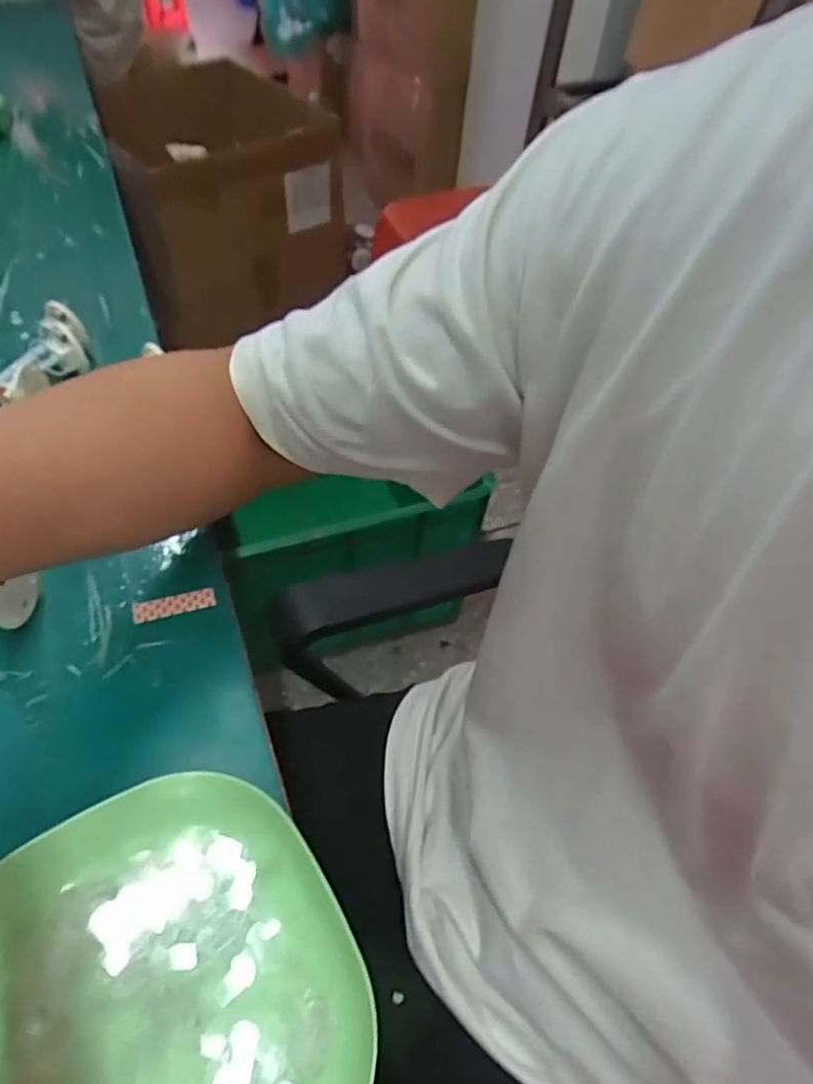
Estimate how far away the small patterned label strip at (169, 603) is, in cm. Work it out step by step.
Endpoints: (132, 615), (216, 597)
Physical size ≈ 4.8 cm
Size in the image = √((216 − 132)² + (615 − 597)²) = 86 px
Focal length ≈ 630 px
Depth = focal length × physical size / size in the image = 630 × 4.8 / 86 = 35.2 cm
